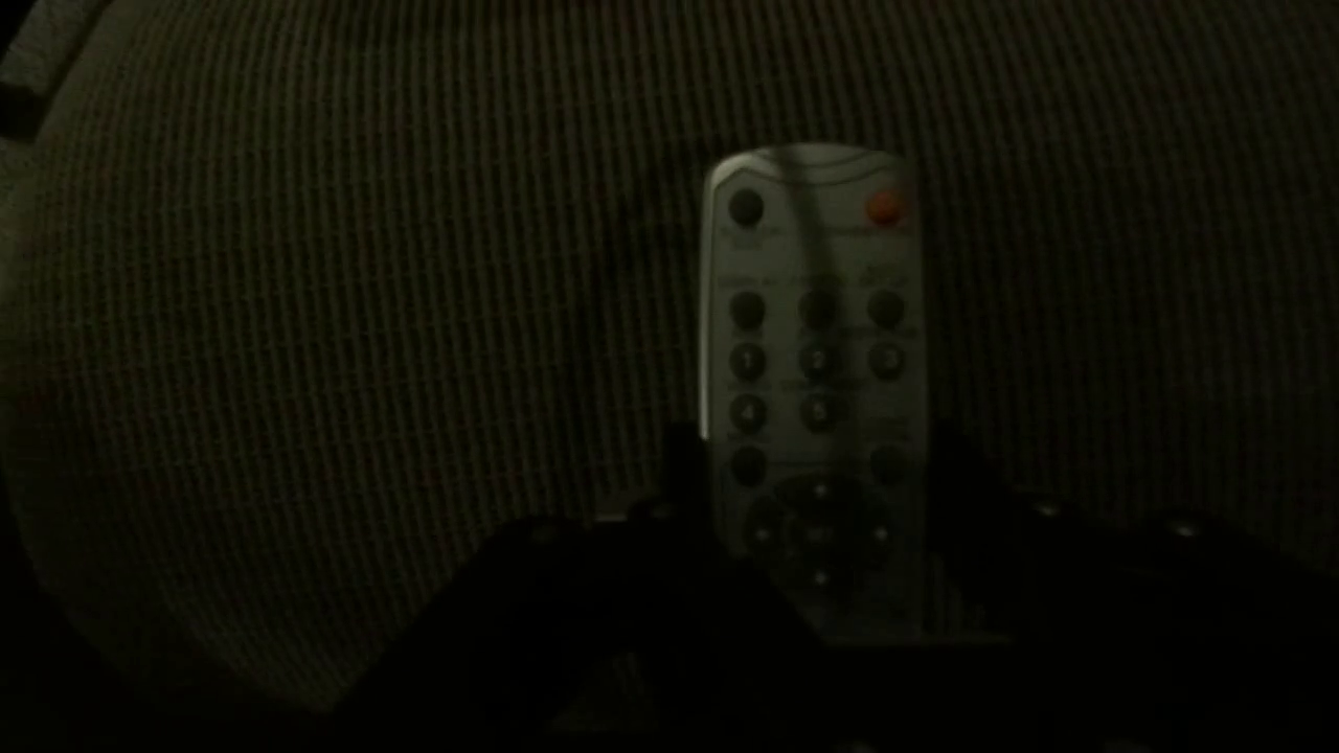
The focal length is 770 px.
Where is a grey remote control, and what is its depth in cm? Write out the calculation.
Pixel: (811, 338)
Endpoints: (700, 394), (927, 394)
Size in the image = 927 - 700 = 227 px
Actual size ≈ 4.7 cm
Distance = focal length · actual size / size in the image = 770 · 4.7 / 227 = 15.9 cm
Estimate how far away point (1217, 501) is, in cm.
20.5
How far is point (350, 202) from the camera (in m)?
0.22
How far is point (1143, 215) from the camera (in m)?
0.20
